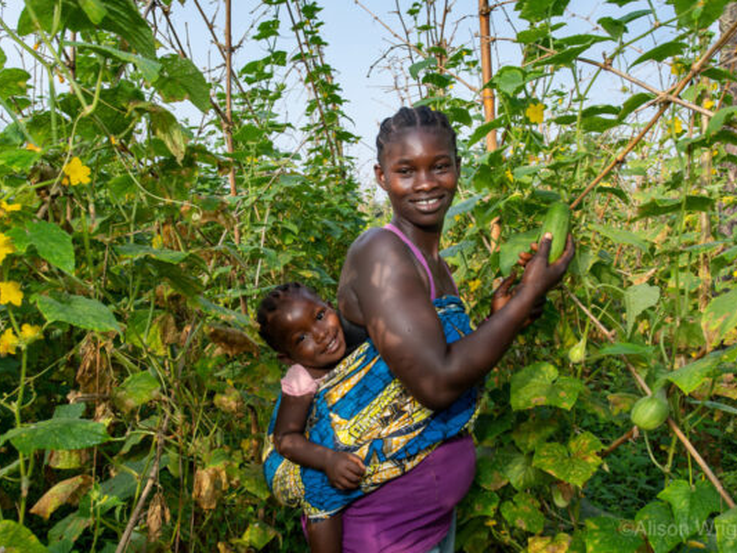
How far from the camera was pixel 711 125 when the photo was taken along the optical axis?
1.06 m

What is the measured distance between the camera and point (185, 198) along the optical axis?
1.41 meters

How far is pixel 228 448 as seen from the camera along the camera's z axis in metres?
1.76

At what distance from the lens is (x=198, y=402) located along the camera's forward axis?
65.4 inches

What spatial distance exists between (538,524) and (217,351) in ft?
3.64

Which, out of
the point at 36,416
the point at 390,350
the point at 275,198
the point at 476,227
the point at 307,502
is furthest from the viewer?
the point at 275,198

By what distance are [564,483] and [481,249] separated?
83 centimetres

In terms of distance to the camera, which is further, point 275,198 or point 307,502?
point 275,198

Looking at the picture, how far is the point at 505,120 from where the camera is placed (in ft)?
5.33

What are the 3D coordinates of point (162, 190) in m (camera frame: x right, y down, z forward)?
(-0.51, -0.21, 1.39)

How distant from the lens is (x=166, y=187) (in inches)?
53.0

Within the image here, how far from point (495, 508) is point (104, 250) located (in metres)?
1.39

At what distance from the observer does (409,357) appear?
3.82 ft

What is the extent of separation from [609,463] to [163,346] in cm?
238

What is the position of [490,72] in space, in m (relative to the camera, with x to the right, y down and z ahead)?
(0.44, -0.73, 2.01)

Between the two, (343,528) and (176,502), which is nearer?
(343,528)

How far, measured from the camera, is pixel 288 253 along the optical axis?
2.56 meters

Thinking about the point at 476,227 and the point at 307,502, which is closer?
the point at 307,502

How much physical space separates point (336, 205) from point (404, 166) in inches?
109

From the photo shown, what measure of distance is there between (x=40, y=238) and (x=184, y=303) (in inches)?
26.6

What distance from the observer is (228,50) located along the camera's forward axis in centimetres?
231

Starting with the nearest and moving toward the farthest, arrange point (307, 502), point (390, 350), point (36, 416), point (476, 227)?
point (390, 350)
point (307, 502)
point (476, 227)
point (36, 416)

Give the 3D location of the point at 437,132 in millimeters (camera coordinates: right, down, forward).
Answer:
(165, -345, 1342)
